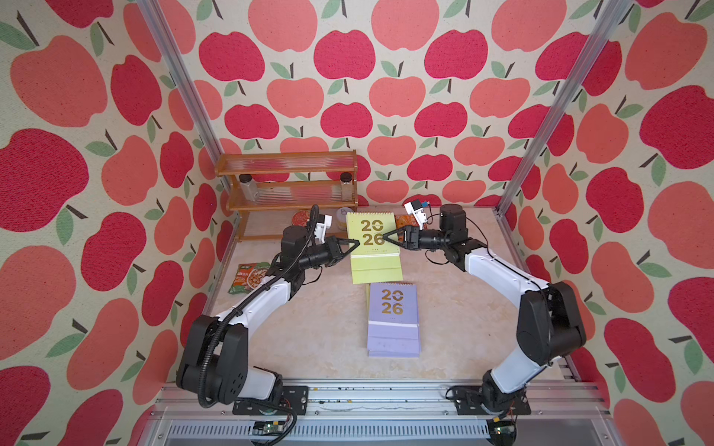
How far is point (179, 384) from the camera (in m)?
0.44
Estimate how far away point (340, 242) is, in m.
0.77
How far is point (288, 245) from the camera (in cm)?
64.2
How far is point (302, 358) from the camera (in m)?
0.83
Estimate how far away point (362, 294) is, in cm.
96.3
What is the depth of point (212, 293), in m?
1.02
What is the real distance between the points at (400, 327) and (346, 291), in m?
0.24
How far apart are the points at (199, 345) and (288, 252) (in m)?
0.27
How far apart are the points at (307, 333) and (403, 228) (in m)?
0.47
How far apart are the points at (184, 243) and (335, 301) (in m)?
0.52
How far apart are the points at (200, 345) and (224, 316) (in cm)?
5.6
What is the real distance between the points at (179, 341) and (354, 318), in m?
0.55
